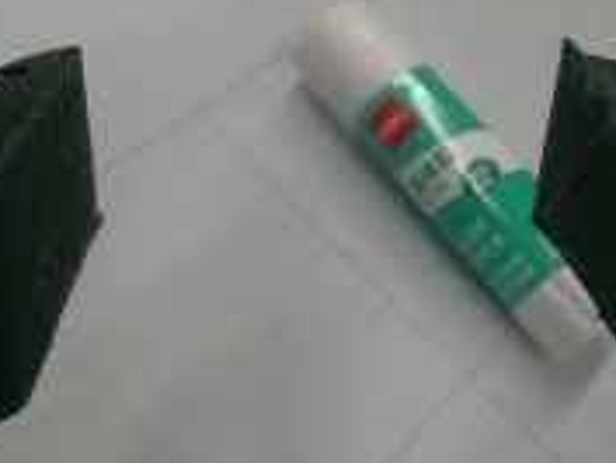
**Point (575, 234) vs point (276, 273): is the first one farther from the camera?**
no

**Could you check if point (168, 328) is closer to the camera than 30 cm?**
yes

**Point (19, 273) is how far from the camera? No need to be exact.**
approximately 8 cm

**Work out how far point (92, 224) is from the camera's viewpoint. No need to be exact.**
approximately 11 cm

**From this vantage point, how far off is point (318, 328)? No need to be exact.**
approximately 17 cm

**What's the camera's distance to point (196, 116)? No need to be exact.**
approximately 19 cm

